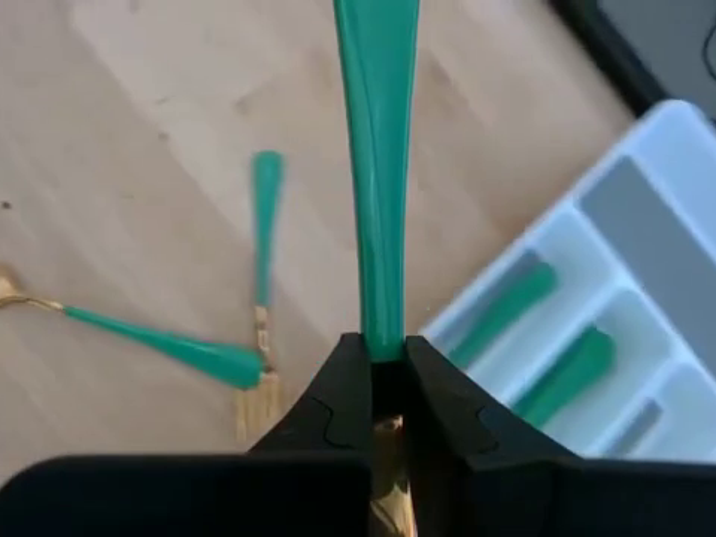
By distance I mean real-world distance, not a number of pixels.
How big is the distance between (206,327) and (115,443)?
7.7 centimetres

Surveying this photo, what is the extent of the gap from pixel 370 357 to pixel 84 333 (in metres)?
0.22

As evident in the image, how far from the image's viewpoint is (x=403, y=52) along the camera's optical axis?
0.10 metres

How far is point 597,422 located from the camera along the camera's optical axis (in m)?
0.29

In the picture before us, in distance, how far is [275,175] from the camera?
11.76 inches

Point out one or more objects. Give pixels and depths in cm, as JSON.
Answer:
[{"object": "teal-handled utensil", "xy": [373, 178], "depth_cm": 9.7}]

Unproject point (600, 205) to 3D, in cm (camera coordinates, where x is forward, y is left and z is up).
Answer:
(35.6, -17.4, 4.6)

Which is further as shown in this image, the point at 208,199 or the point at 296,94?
the point at 296,94

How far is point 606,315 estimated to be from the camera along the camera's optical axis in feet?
1.04

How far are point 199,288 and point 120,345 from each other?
0.05 m

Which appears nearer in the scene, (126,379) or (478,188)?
(126,379)

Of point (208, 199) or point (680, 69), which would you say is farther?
point (680, 69)

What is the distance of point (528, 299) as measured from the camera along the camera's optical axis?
0.32 m

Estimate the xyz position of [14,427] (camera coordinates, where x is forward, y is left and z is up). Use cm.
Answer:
(23.8, 17.7, -8.2)

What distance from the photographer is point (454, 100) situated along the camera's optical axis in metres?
0.34

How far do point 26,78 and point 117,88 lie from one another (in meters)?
0.05

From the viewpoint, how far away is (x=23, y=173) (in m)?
0.26

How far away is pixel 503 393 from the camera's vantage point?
28.0 centimetres
